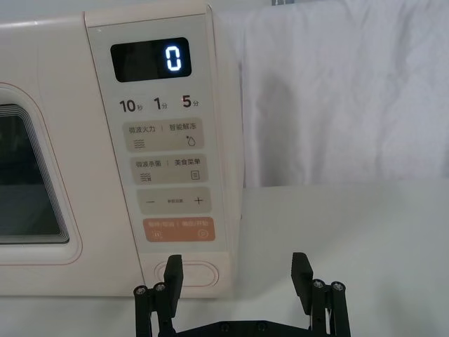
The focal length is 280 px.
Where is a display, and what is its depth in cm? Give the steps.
Position in the image: (158, 59)
Opposite edges: (113, 64), (189, 56)
Apparent size = sqrt((189 - 113)**2 + (64 - 56)**2) = 76 px
Real size ~ 5.2 cm
Depth = focal length * real size / apparent size = 280 * 5.2 / 76 = 19.2 cm
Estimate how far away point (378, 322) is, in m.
0.233
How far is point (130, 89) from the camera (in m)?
0.189
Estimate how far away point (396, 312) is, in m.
0.241
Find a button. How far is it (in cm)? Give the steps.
Position in the image: (191, 200)
Opposite edges: (139, 202), (210, 199)
Apparent size = sqrt((210 - 139)**2 + (202 - 199)**2) = 71 px
Real size ~ 5.7 cm
Depth = focal length * real size / apparent size = 280 * 5.7 / 71 = 22.5 cm
